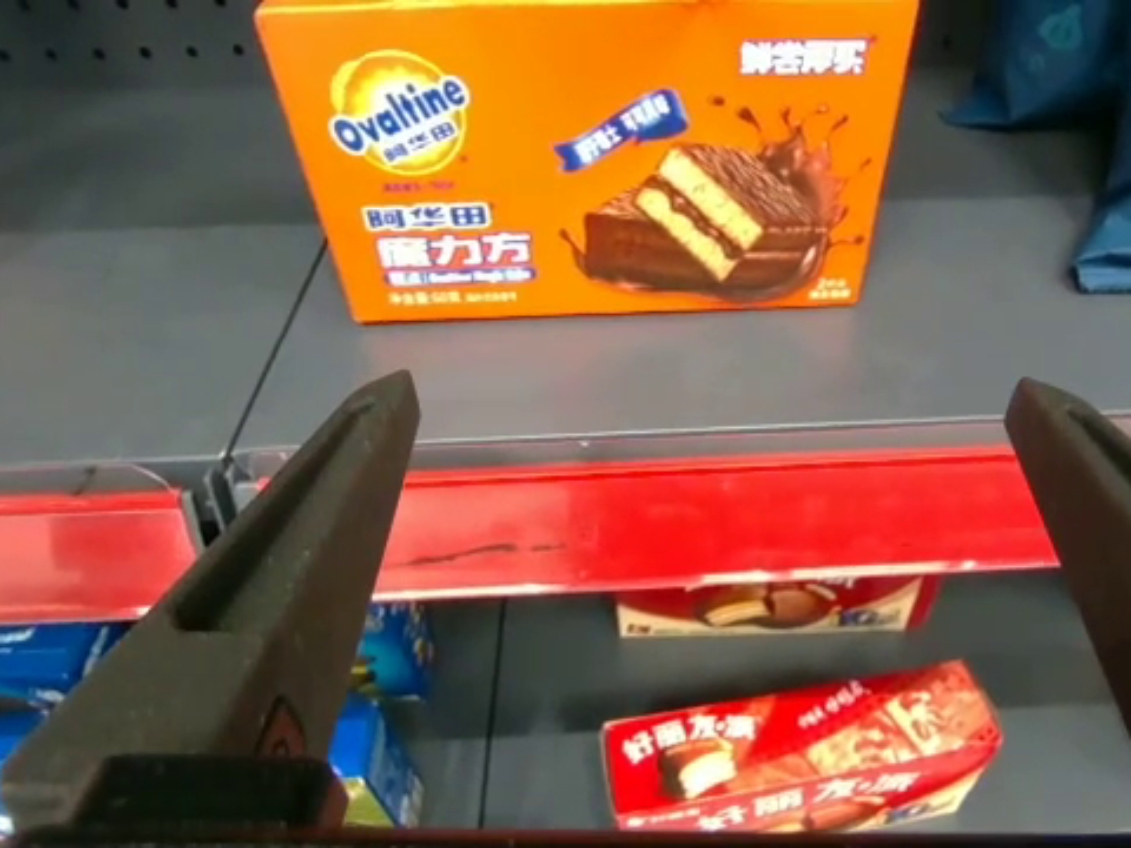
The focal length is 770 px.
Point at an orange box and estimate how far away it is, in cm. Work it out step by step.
Position in the image: (580, 156)
Edge pixels: (302, 161), (884, 161)
Apparent size = 884 − 302 = 582 px
Real size ≈ 17.0 cm
Depth = focal length × real size / apparent size = 770 × 17.0 / 582 = 22.5 cm
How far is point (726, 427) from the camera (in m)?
0.224
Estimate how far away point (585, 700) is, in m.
0.589
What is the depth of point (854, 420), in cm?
22.5
